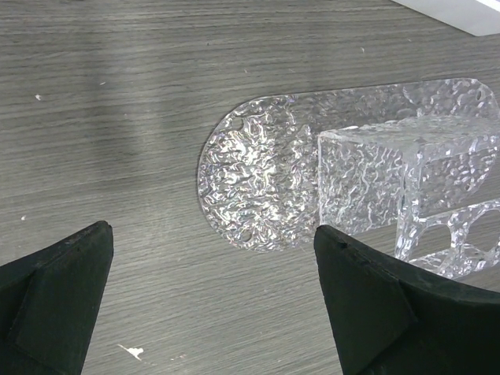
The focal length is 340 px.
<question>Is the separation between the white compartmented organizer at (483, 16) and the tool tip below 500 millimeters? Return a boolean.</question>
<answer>true</answer>
